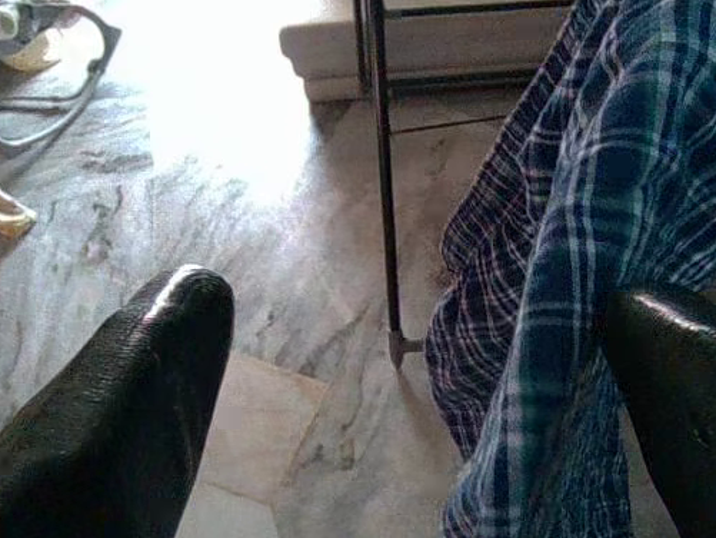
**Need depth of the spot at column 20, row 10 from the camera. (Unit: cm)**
134.6

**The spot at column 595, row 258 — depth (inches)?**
3.7

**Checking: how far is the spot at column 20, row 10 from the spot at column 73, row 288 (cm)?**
73.0

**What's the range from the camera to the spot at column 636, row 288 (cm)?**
8.6

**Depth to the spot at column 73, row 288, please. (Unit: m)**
1.061

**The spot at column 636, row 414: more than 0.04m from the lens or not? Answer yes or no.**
yes

